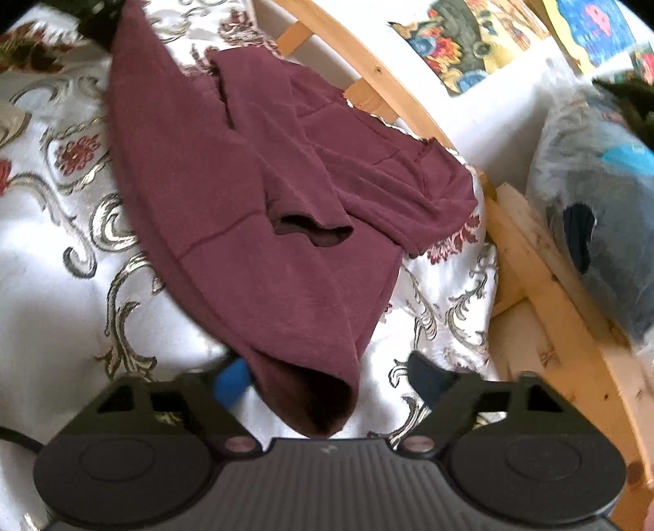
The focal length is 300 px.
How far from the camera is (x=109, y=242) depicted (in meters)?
0.138

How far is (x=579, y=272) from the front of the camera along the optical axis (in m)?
0.286

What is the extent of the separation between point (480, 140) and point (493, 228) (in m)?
0.267

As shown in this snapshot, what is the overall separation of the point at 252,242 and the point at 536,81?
0.802 meters

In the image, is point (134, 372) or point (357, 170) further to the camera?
point (357, 170)

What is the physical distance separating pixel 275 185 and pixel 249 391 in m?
0.168

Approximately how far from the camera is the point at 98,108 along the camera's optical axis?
0.154m

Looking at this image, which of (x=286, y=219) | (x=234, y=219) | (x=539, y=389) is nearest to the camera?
(x=539, y=389)

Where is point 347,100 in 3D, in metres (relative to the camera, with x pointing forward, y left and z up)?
(0.530, -0.032, 0.367)

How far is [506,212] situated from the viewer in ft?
1.859

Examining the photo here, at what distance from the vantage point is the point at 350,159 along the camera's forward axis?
1.153ft

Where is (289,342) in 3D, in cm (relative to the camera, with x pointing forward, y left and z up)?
(14.0, 2.0, -2.8)

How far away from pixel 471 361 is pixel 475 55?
0.676 m

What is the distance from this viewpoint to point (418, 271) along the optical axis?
38.5 cm

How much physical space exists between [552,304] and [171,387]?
0.440 meters

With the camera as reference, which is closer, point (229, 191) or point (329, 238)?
point (229, 191)

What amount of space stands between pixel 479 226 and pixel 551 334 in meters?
0.235

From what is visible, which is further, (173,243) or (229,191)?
(229,191)

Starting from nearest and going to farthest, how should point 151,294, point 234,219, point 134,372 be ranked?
point 134,372, point 151,294, point 234,219

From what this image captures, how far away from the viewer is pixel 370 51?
49.2cm

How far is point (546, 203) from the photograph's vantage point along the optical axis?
39.8 centimetres

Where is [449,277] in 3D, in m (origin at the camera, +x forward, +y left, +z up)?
(0.417, -0.172, 0.008)

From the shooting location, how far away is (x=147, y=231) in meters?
0.144
